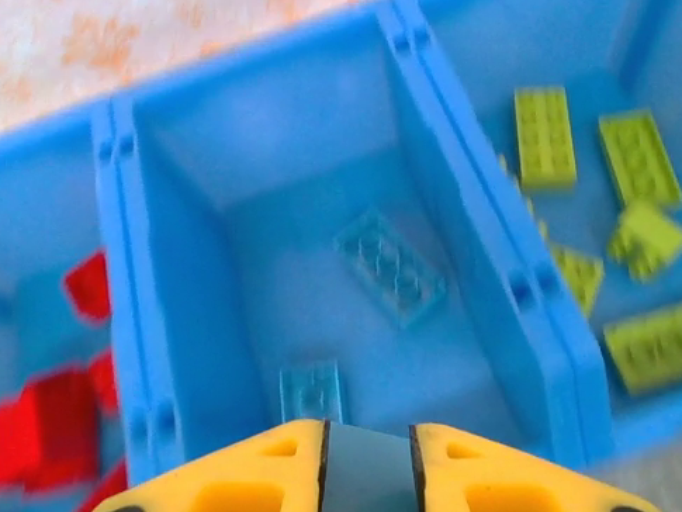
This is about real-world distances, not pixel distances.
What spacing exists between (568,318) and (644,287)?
136 mm

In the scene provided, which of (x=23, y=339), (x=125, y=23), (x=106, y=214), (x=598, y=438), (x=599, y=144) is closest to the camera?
(x=598, y=438)

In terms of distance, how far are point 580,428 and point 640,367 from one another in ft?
0.295

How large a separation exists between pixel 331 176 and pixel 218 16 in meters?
0.175

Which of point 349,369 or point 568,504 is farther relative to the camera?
point 349,369

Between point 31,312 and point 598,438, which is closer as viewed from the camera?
point 598,438

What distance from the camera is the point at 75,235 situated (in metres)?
0.357

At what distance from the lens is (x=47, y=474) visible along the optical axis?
29.1 cm

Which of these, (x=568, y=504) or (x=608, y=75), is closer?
(x=568, y=504)

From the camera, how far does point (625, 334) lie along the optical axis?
28.1cm

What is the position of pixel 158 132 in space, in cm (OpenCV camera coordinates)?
(-9.8, -6.6, 29.9)

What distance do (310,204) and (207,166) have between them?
69 mm

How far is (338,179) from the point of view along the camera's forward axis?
36.5cm

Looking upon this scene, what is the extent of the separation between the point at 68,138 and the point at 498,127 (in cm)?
25.5

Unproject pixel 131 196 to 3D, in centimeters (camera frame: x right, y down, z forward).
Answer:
(-9.5, -2.8, 25.7)

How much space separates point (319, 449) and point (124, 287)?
0.595ft

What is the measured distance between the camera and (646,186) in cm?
31.1

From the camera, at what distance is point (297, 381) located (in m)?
0.302

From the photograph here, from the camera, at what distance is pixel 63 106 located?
17.82 inches

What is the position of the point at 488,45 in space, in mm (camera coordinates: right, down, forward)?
(86, -123, 312)

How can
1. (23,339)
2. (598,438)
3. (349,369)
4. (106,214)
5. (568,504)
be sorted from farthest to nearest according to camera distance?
(23,339) > (349,369) > (106,214) > (598,438) > (568,504)

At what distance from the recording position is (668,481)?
26.3 cm

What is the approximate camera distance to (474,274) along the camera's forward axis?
257 millimetres
